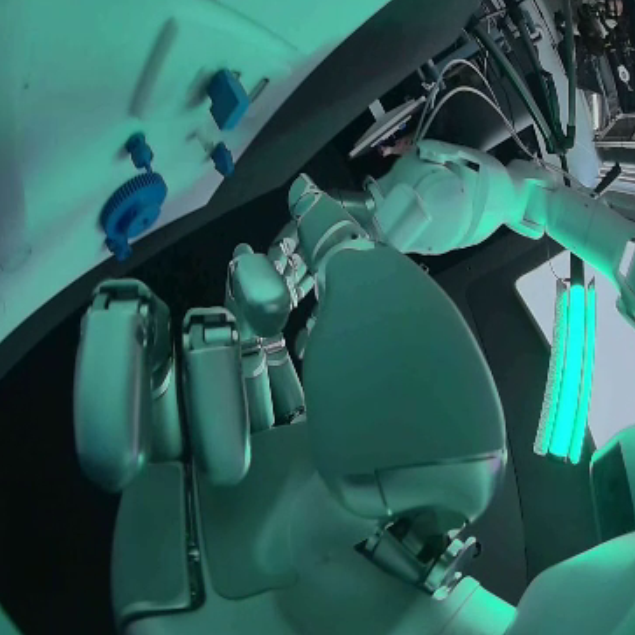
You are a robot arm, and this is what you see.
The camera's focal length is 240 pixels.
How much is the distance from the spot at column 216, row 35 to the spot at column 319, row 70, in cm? 15.9 cm
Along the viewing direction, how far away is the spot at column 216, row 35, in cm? 7.8 cm
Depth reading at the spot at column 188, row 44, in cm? 7.1 cm
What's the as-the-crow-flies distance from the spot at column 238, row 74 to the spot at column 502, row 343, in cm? 226.1 cm
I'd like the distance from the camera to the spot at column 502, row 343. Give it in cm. 165.2 cm
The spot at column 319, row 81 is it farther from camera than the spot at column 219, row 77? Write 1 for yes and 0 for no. 1
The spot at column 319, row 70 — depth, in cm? 19.3 cm
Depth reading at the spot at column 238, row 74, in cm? 11.6 cm
